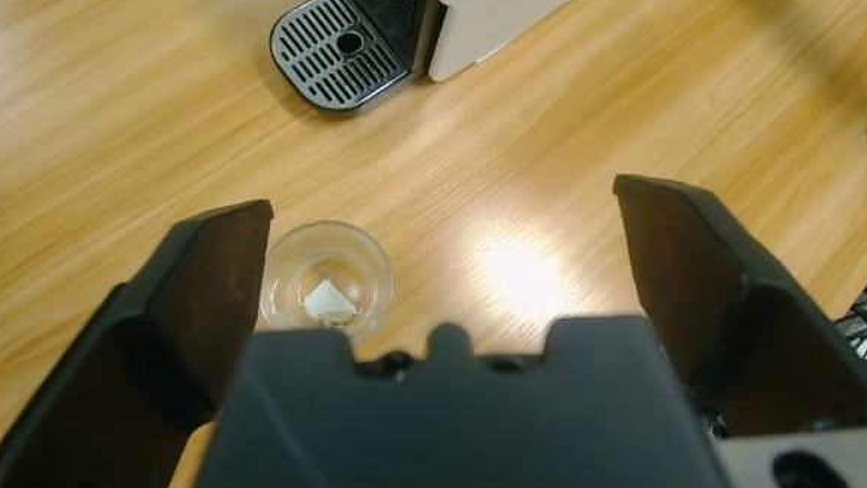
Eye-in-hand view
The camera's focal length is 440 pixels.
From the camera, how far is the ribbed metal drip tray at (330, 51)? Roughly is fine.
Close to 32 cm.

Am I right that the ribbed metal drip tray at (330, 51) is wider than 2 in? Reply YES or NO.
YES.

